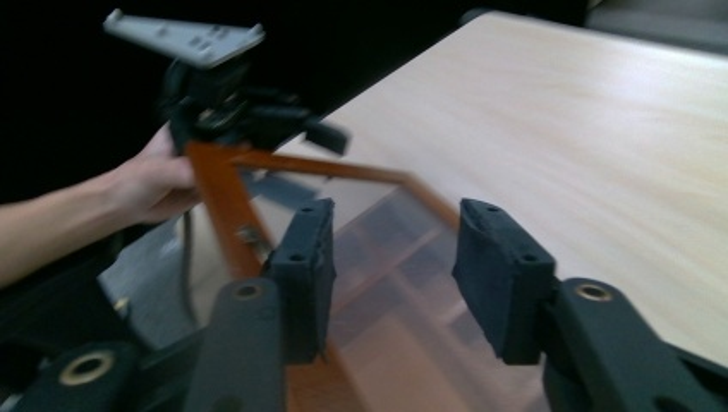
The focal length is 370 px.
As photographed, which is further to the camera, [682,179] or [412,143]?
[412,143]

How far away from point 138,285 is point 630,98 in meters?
1.869

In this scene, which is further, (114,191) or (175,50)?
(114,191)

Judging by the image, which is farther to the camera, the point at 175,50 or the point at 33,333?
the point at 33,333

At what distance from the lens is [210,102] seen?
0.877 feet

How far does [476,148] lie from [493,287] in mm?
363

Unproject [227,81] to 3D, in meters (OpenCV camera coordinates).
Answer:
(-0.098, -0.091, 0.270)

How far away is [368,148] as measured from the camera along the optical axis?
19.30 inches

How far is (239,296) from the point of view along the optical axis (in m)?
0.067

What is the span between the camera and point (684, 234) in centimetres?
28.4

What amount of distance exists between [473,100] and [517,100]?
0.055m

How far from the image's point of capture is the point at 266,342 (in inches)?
2.22

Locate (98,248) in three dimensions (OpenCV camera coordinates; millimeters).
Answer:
(-278, 43, 390)

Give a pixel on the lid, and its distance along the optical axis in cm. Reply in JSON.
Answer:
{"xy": [218, 198], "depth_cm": 21.6}

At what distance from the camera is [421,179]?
42.1 centimetres

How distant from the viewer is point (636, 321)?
0.201ft

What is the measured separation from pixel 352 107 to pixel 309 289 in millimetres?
525

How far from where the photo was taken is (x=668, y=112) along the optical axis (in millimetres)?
360
